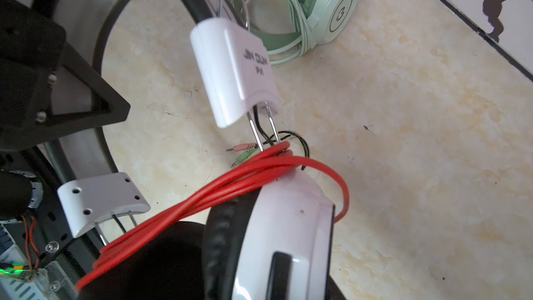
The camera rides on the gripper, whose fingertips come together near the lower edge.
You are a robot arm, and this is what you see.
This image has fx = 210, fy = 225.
For a student exercise: find the displacement, in the gripper frame, from the fingertips to the mint-green headphones. To get to the mint-green headphones: 72mm right, 141mm up and 301mm forward.
